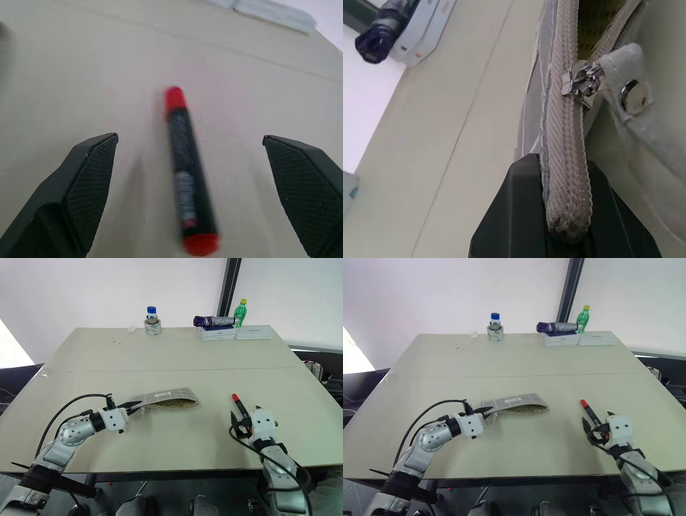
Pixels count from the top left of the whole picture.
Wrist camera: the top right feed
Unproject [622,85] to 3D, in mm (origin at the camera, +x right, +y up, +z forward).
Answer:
(21, 9, 67)

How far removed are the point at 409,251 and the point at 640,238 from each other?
0.866ft

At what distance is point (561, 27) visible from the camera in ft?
0.28

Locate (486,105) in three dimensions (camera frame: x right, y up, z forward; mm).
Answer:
(-25, 21, 304)

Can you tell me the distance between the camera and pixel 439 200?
0.29m

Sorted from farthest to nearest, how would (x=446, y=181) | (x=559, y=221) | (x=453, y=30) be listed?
(x=453, y=30) → (x=446, y=181) → (x=559, y=221)

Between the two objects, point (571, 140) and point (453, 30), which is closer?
point (571, 140)

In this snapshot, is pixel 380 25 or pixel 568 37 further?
pixel 380 25

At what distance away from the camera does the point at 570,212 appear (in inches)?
2.44

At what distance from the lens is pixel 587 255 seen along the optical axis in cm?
6.0

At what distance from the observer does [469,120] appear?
318mm

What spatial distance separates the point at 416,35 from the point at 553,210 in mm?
539

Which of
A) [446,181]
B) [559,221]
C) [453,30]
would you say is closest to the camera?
[559,221]

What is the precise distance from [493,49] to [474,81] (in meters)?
0.04

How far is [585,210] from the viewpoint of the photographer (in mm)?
63

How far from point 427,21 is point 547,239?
0.56 m

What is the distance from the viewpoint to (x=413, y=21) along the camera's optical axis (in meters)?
0.55

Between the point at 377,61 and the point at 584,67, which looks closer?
the point at 584,67

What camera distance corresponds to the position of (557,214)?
62 millimetres

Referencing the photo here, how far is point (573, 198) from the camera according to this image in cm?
6.3

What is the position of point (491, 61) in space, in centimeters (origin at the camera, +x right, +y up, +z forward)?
(-2.3, 6.7, 34.2)
